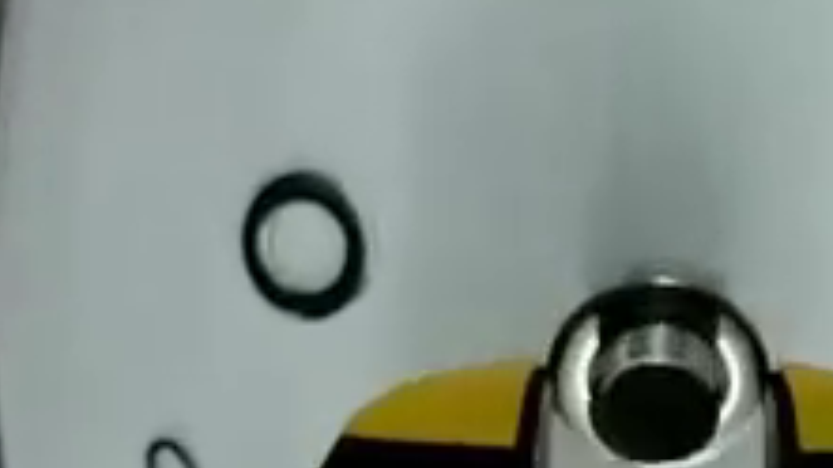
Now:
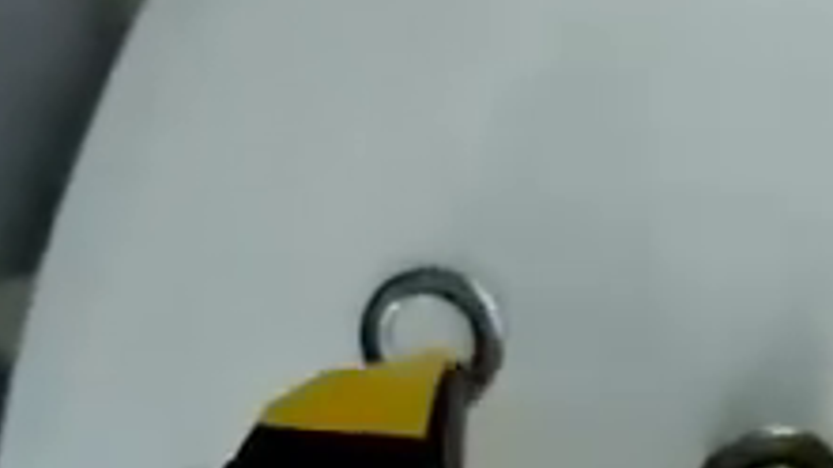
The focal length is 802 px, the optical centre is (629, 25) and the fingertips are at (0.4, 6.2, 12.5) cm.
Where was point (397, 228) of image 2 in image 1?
[261, 142]
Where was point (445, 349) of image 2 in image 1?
[324, 253]
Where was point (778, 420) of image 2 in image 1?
[674, 262]
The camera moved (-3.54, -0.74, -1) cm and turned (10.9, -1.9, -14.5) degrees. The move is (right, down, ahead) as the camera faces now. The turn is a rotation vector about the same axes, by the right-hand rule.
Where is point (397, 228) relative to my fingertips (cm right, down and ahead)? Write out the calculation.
Match in image 1: (261, 142)
Lens distortion: too large to triangulate
Depth ≈ 18.6 cm
Right of the camera ≈ -5.7 cm
Down from the camera ≈ 4.9 cm
Offset = (right, down, depth) − fingertips = (-5.7, 4.9, 18.6) − (0.4, 6.2, 12.5) = (-6.1, -1.3, 6.1) cm
Is that point where the fingertips would close? no
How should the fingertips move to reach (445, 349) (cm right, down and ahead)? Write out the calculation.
Match in image 1: (324, 253)
Lens distortion: too large to triangulate
Depth ≈ 17.5 cm
Right of the camera ≈ -4.3 cm
Down from the camera ≈ 7.6 cm
Offset = (right, down, depth) − fingertips = (-4.3, 7.6, 17.5) − (0.4, 6.2, 12.5) = (-4.7, 1.4, 5.0) cm
Is that point where the fingertips would close? no
